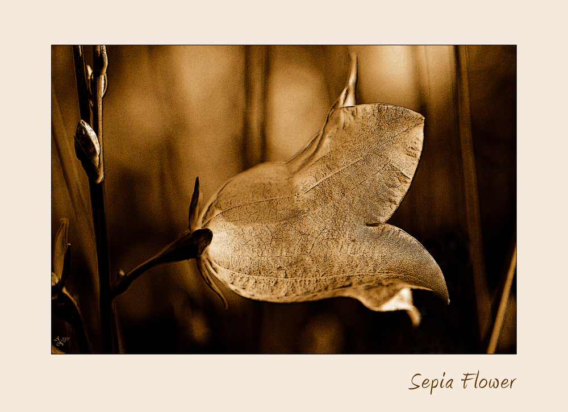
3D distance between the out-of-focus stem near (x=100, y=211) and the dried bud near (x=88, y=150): 0.8 cm
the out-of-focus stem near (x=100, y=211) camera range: 5.9 cm
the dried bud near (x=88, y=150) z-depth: 5.8 cm
